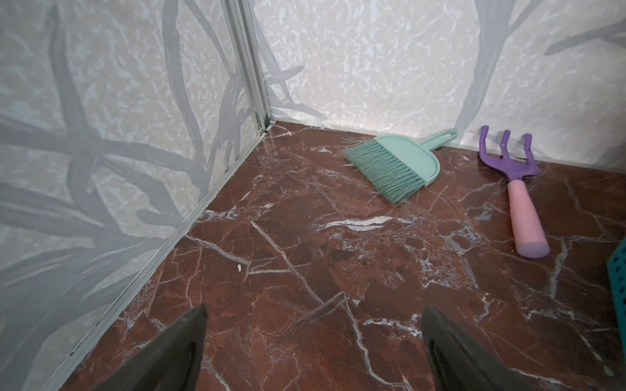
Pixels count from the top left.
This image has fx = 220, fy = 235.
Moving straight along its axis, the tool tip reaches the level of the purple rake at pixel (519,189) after 189mm.
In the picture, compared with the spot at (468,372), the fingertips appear higher.
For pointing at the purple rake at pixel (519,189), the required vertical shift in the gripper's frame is down.
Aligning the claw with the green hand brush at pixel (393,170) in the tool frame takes 123mm to the right and 31mm down.
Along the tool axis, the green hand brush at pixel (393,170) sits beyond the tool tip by 246mm.
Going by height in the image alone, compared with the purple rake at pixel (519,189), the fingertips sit lower.
